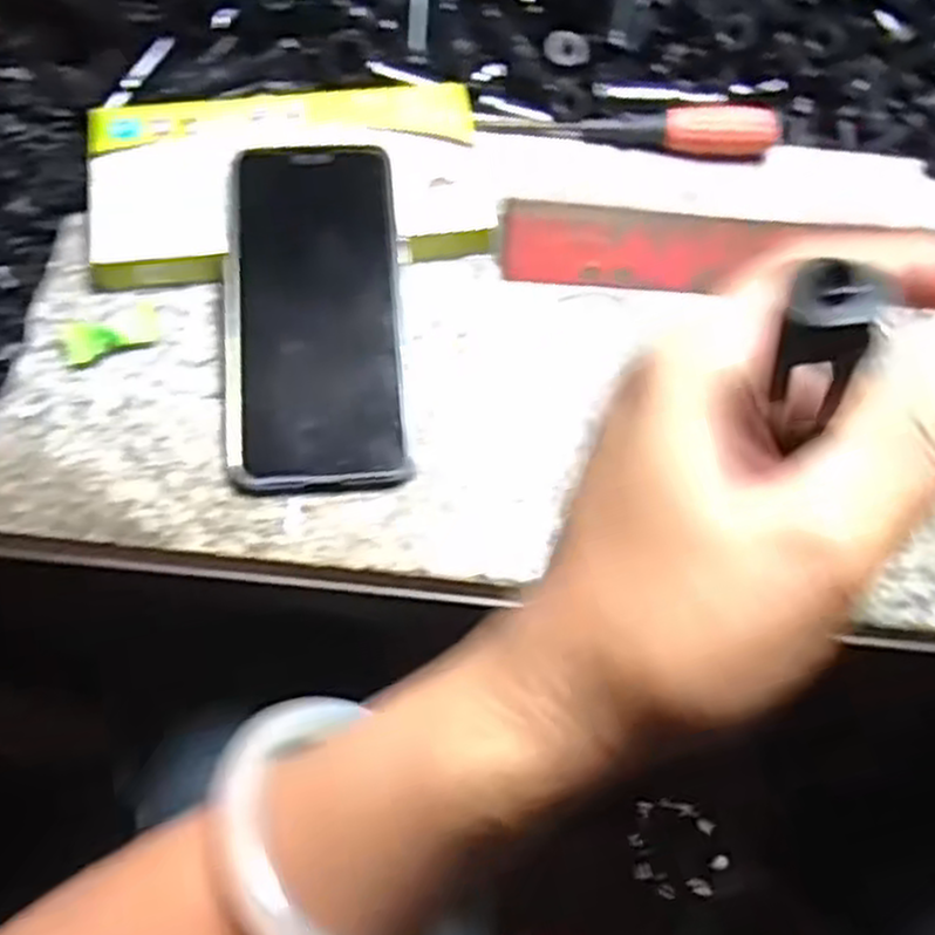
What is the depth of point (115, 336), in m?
0.391
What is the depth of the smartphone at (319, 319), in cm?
39.0
